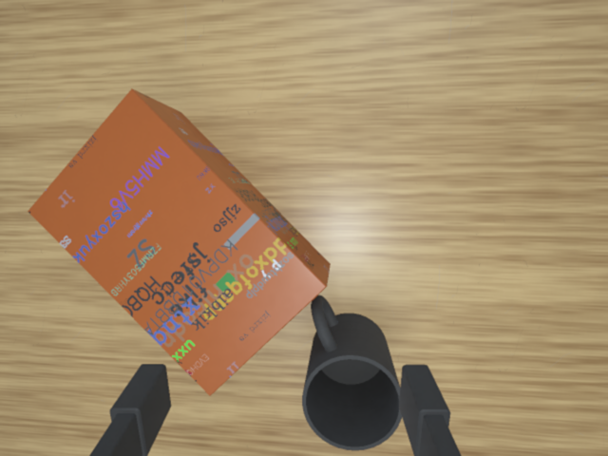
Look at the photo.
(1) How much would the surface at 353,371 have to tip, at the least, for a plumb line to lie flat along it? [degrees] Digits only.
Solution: 90
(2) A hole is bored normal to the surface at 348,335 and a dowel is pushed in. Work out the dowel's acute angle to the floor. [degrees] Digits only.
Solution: 0
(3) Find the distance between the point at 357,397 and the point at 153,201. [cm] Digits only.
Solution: 25
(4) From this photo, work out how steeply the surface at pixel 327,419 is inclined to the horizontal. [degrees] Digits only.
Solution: 90
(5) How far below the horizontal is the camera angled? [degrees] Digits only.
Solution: 82
